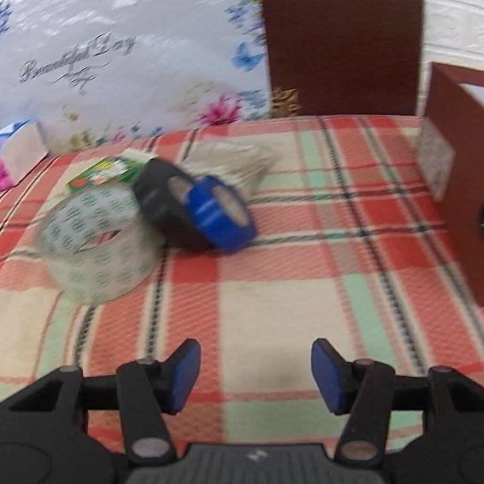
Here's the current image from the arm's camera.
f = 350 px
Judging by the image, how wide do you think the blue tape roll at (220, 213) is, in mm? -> 55
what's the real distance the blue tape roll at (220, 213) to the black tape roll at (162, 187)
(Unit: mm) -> 43
